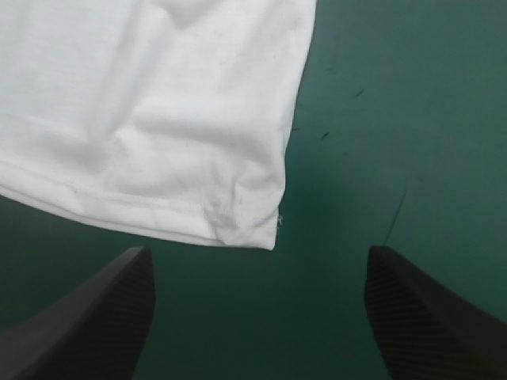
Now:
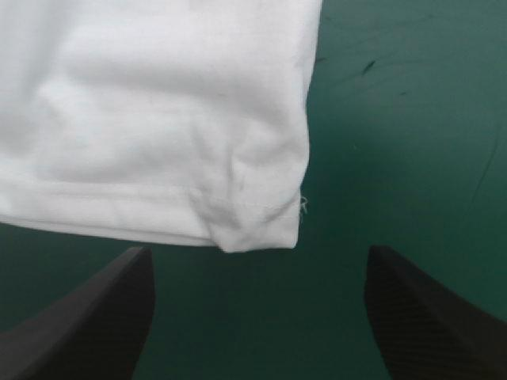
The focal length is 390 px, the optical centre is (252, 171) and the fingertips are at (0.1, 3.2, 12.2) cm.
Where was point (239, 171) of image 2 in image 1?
[239, 192]
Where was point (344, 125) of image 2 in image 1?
[308, 169]
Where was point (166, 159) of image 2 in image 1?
[192, 183]
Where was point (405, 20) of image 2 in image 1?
[347, 110]
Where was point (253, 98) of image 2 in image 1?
[251, 147]
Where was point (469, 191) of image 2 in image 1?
[389, 220]
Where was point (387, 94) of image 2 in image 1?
[336, 153]
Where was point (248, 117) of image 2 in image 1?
[247, 159]
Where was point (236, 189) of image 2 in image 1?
[236, 203]
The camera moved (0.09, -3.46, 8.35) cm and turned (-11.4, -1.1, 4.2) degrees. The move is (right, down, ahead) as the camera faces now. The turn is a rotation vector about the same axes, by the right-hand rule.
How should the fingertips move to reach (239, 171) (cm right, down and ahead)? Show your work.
Match in image 1: (239, 192)
Lens distortion: small
With the camera's turn undone = (239, 192) rotated by (11.4, 1.1, -4.2) degrees = (245, 115)
Shift in y = 115 - 171 = -56 px
Pixels from centre = 115 - 171 = -56 px
Depth = (focal length × move down - pixels from centre × move ahead) / shift = (390 × (-3.46) - (-56) × 8.35) / (-56) = (-1349.4 - (-467.6)) / (-56) = -881.8 / (-56) = 15.7 cm
Right of the camera = (x - centre x) × depth / focal length = (239 - 252) × 15.7 / 390 = -0.5 cm
Down from the camera = (y - centre y) × depth / focal length = (171 - 171) × 15.7 / 390 = 0.0 cm
Offset = (right, down, depth) - fingertips = (-0.5, 0.0, 15.7) - (0.1, 3.2, 12.2) = (-0.6, -3.2, 3.5) cm
Would the fingertips close on that exact spot? no
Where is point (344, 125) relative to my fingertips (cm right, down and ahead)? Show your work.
Match in image 1: (308, 169)
Lens distortion: small
With the camera's turn undone = (308, 169) rotated by (11.4, 1.1, -4.2) degrees = (314, 86)
Shift in y = 86 - 125 = -39 px
Pixels from centre = 86 - 171 = -85 px
Depth = (focal length × move down - pixels from centre × move ahead) / shift = (390 × (-3.46) - (-85) × 8.35) / (-39) = (-1349.4 - (-709.75)) / (-39) = -639.65 / (-39) = 16.4 cm
Right of the camera = (x - centre x) × depth / focal length = (344 - 252) × 16.4 / 390 = 3.9 cm
Down from the camera = (y - centre y) × depth / focal length = (125 - 171) × 16.4 / 390 = -1.9 cm
Offset = (right, down, depth) - fingertips = (3.9, -1.9, 16.4) - (0.1, 3.2, 12.2) = (3.8, -5.1, 4.2) cm
Would the fingertips close on that exact spot? no
